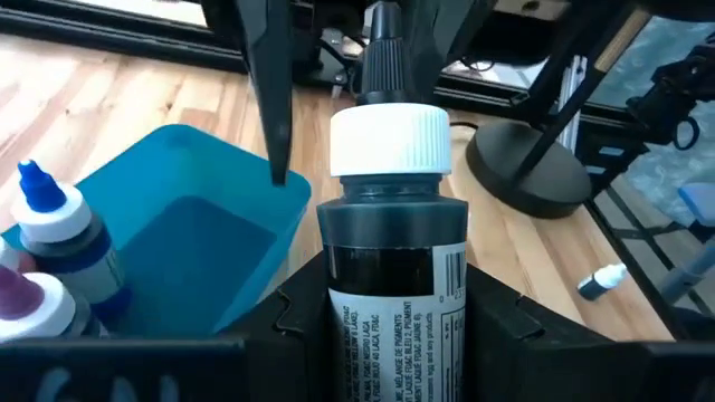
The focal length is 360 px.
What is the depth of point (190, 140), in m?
0.280
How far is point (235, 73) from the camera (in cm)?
45.7
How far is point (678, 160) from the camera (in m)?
1.886
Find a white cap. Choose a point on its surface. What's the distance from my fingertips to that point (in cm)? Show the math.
Where the fingertips would meet: at (393, 267), depth ≈ 11.0 cm
White cap: at (391, 140), depth ≈ 7.1 cm
Ahead = object depth − fingertip depth = 7.1 − 11.0 = -3.9 cm
Right of the fingertips ≈ -0.4 cm
Down from the fingertips ≈ -3.2 cm
Straight-line distance = √(ahead² + right² + down²) = √((-3.9)² + (-0.4)² + (-3.2)²) = 5.1 cm
